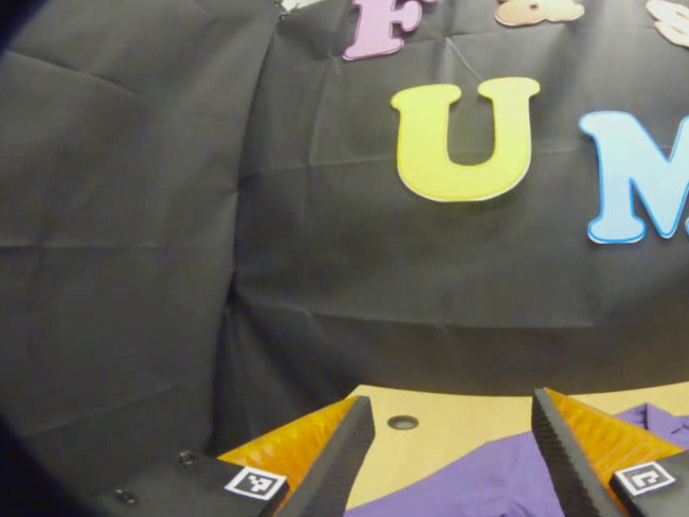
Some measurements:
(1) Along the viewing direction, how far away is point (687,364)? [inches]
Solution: 17.5
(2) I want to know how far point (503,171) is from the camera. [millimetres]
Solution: 664
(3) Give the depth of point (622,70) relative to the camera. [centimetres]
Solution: 49.5
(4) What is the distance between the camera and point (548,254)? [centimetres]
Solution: 60.4
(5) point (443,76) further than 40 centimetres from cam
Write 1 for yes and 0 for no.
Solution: 1
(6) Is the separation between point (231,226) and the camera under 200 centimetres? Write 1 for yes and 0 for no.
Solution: 1
